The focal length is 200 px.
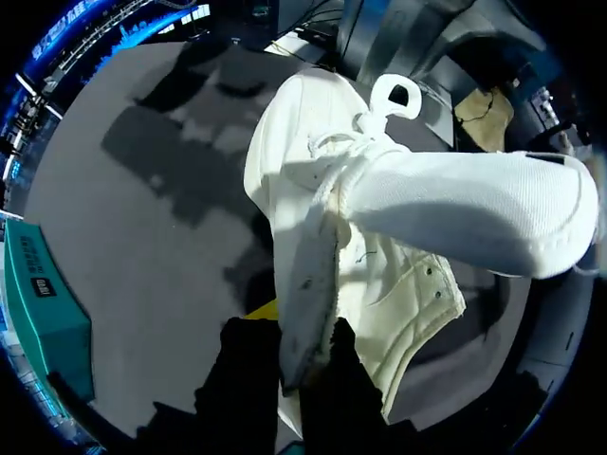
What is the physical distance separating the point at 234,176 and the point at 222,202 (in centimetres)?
3.6

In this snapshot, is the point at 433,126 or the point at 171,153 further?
the point at 433,126

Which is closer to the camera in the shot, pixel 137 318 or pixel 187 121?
pixel 137 318

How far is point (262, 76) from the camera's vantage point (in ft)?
0.874

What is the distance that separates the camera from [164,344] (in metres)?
0.196

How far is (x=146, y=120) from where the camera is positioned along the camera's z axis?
9.34 inches

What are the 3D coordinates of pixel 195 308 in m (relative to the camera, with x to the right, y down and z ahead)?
(-0.125, 0.100, 0.210)

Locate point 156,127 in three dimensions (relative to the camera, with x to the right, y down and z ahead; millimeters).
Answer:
(-230, -162, 237)

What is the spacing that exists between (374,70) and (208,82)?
48.7cm

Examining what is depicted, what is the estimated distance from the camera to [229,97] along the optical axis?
255mm

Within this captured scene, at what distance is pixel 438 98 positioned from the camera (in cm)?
60.2

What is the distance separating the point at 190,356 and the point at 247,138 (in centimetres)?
30.6

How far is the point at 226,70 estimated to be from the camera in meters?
0.264

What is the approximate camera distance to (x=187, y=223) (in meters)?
0.224

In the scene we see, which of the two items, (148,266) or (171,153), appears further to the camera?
(171,153)

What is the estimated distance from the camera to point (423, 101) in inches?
22.63

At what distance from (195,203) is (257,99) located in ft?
0.594
